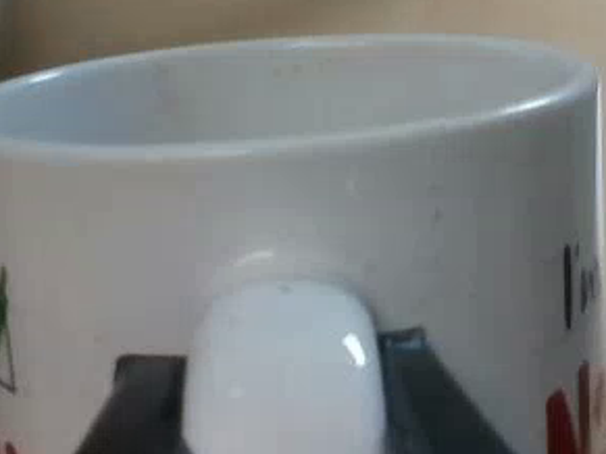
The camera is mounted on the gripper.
**Question:** Which has more distance from the camera: the spot at pixel (190, 213) or the spot at pixel (5, 300)?
**Answer:** the spot at pixel (5, 300)

**Question:** Along the viewing direction, how far away is the spot at pixel (413, 348) in centimeters?
**Answer:** 10.9 centimeters

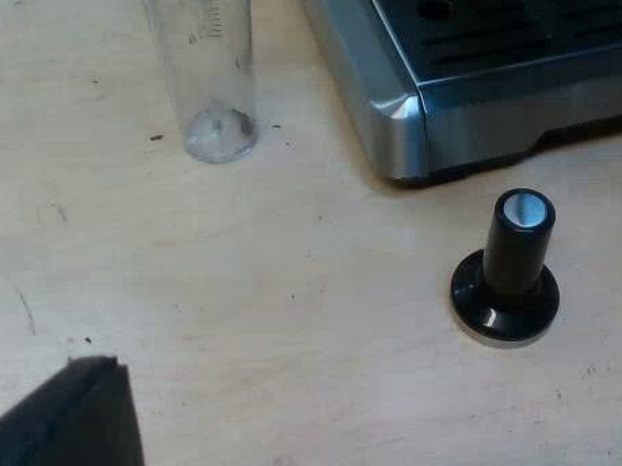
**Question:** Along the viewing direction, how far away is the spot at pixel (422, 277) in centimeters?
**Answer:** 38.9 centimeters

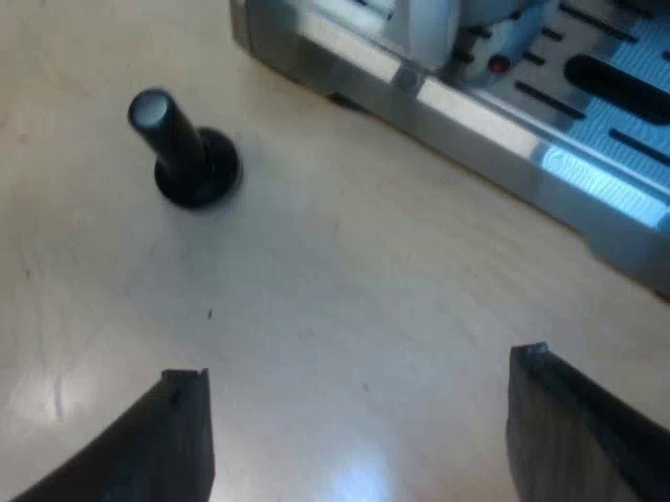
**Question:** Along the viewing direction, how far away is the spot at pixel (197, 189) in centimeters?
**Answer:** 36.8 centimeters

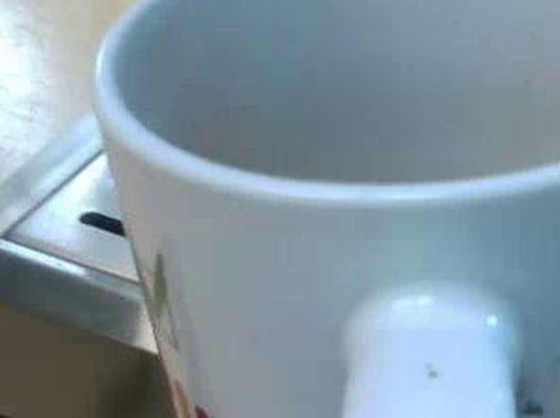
**Question:** Along the viewing direction, how far away is the spot at pixel (249, 309) in centimeters?
**Answer:** 13.0 centimeters

